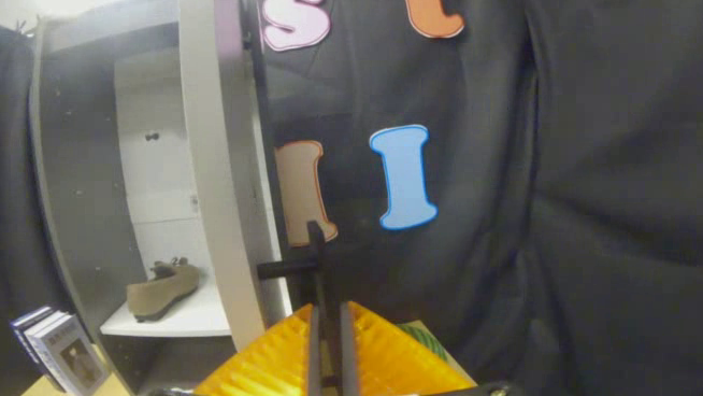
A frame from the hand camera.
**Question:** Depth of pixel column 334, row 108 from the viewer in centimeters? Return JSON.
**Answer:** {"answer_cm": 91.0}

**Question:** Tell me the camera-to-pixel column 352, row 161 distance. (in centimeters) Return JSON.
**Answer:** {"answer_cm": 93.6}

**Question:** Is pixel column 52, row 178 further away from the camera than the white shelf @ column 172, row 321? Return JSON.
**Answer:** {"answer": false}

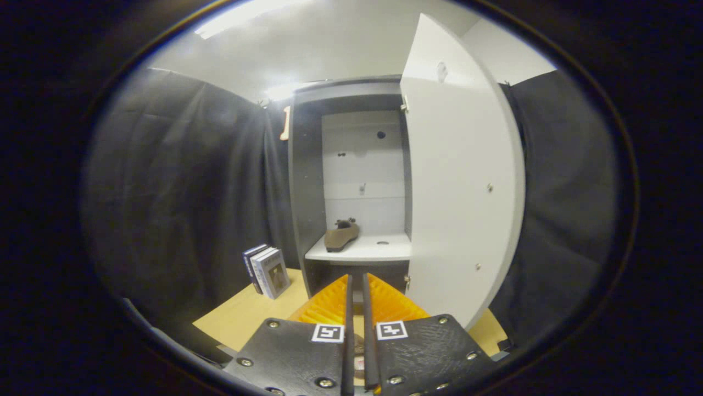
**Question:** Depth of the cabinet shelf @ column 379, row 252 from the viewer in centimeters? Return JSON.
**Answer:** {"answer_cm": 55.3}

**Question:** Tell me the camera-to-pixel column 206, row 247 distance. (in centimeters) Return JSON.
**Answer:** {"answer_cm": 60.4}

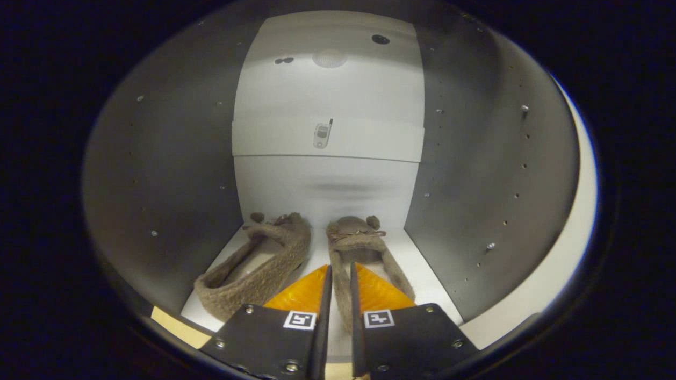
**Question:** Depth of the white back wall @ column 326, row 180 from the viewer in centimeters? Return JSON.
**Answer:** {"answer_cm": 30.7}

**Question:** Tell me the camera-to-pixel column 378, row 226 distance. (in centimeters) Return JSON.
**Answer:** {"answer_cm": 31.4}

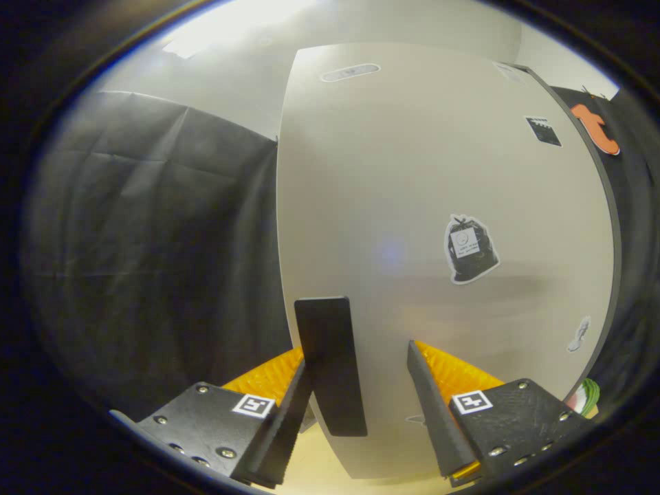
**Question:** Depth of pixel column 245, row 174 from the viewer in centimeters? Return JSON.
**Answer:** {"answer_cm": 81.5}

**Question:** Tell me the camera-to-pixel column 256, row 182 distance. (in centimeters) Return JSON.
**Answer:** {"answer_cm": 86.4}

